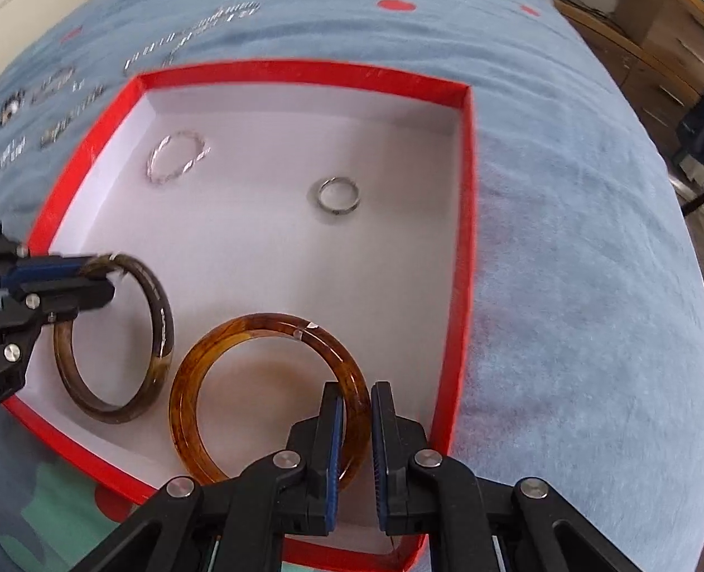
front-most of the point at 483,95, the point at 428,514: the point at 428,514
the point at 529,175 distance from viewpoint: 6.6 inches
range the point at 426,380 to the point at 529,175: 5.1 inches
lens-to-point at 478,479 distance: 2.7 inches
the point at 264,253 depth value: 5.9 inches
